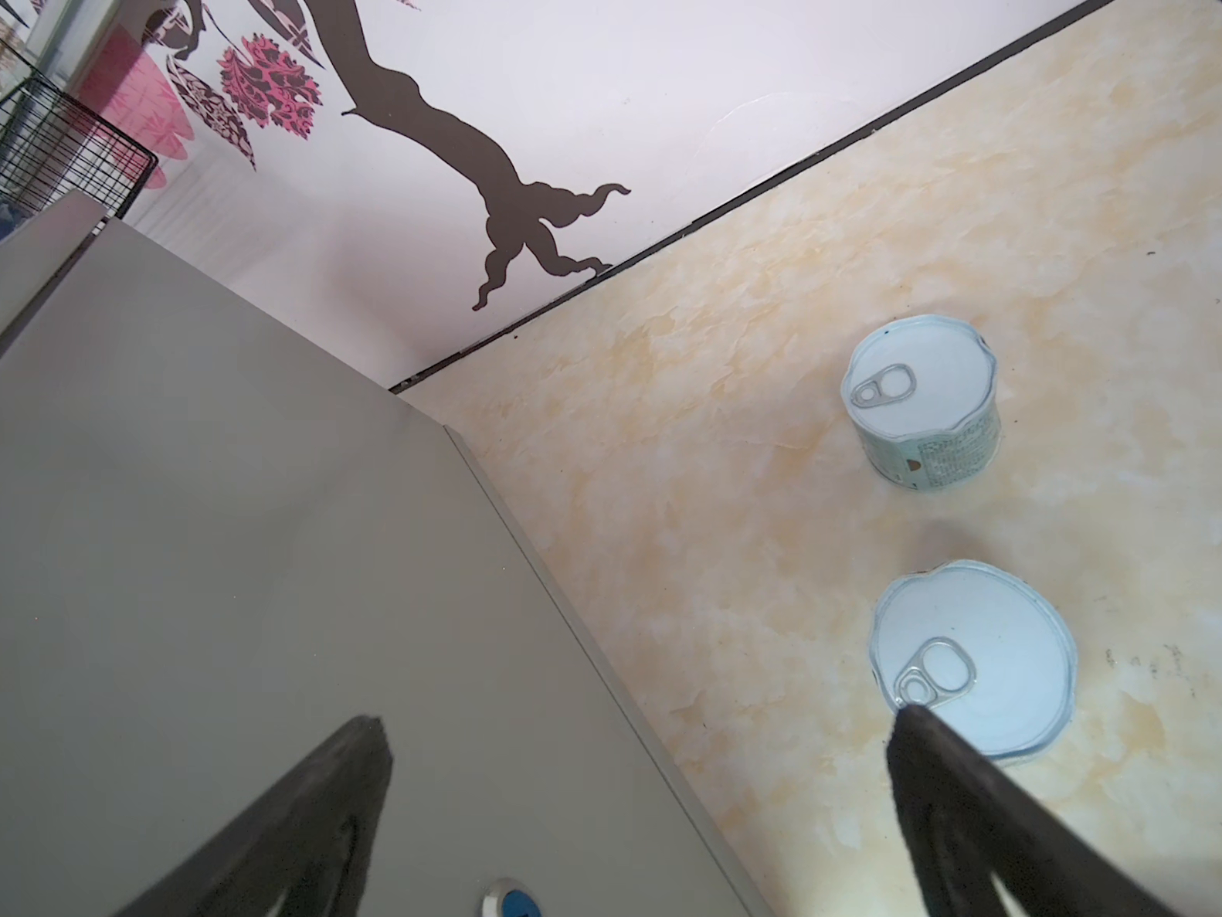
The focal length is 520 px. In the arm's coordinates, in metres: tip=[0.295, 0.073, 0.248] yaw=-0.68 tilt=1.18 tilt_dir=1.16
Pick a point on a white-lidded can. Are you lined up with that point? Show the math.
White-lidded can: pixel (922, 371)
Spot straight below the gripper: (888, 800)
Offset right in the picture ≈ 0.080 m
Offset up in the picture ≈ 0.175 m
Picture right, in the arm's axes = (cos(yaw), sin(yaw)) = (cos(-0.68), sin(-0.68)) = (0.778, -0.629)
Picture up, in the arm's axes = (-sin(yaw), cos(yaw)) = (0.629, 0.778)
Move = offset right × picture right + offset up × picture up = 0.080 × (0.778, -0.629) + 0.175 × (0.629, 0.778) = (0.172, 0.086) m
Target = tip + move = (0.295, 0.073) + (0.172, 0.086) = (0.467, 0.159) m
Length of the move = √(0.172² + 0.086²) = 0.192 m
Lined up (within 0.02 m)? 0.192 ≥ 0.02, so no
